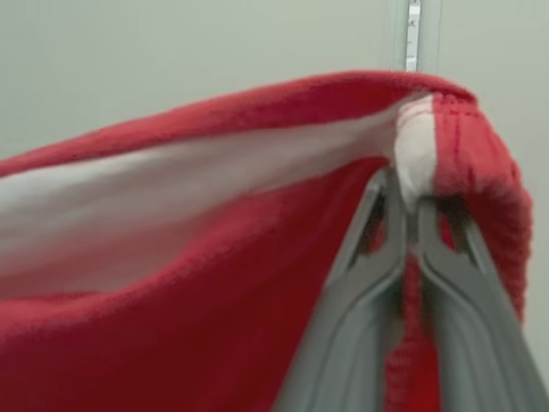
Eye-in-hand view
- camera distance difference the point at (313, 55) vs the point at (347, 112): 75 cm
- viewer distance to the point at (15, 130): 106 cm
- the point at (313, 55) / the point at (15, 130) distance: 54 cm
